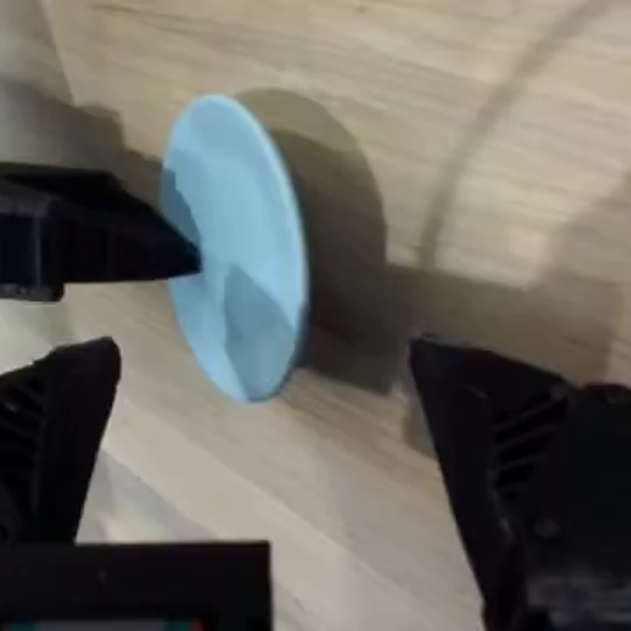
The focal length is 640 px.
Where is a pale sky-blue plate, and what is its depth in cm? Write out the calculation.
Pixel: (230, 204)
Endpoints: (221, 97), (250, 400)
Span in the image = √((250 − 221)² + (400 − 97)²) = 304 px
Real span ≈ 11.0 cm
Distance = focal length × real span / span in the image = 640 × 11.0 / 304 = 23.2 cm
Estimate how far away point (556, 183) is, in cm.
19.7
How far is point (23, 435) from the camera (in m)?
0.157
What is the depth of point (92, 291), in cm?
33.6
